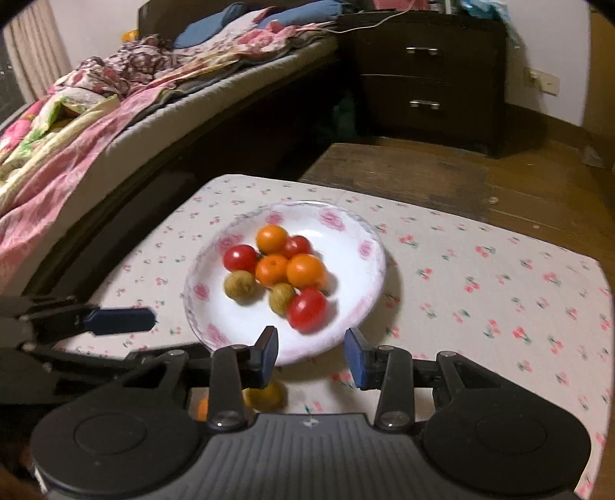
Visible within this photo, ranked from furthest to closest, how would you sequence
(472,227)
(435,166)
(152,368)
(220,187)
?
(220,187)
(435,166)
(472,227)
(152,368)

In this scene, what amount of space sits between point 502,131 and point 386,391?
3.540ft

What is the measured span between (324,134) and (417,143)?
353mm

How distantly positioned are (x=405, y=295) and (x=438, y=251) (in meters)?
0.063

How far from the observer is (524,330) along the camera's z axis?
19.1 cm

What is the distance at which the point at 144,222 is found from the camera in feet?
1.307

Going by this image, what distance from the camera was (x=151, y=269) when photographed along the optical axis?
333mm

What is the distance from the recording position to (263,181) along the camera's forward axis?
1.354 ft

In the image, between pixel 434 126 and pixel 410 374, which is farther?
pixel 434 126

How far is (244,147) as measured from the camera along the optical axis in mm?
569

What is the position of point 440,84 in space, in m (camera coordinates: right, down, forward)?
(0.420, -0.592, 0.719)

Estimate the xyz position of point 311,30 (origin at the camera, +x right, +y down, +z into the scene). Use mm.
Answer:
(2, -730, 658)

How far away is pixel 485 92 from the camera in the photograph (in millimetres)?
656

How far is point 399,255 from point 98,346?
35.8 cm

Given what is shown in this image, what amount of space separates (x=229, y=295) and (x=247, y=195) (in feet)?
0.629

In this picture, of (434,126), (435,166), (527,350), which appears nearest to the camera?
(527,350)

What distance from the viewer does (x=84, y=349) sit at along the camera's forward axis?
10.43 inches

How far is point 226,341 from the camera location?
225mm

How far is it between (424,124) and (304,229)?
2.727 feet

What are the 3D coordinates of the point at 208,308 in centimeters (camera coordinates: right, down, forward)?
(-9.6, 3.8, 25.6)

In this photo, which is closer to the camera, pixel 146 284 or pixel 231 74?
pixel 146 284

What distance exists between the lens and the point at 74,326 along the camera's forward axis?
131 mm

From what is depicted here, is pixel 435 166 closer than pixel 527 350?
No
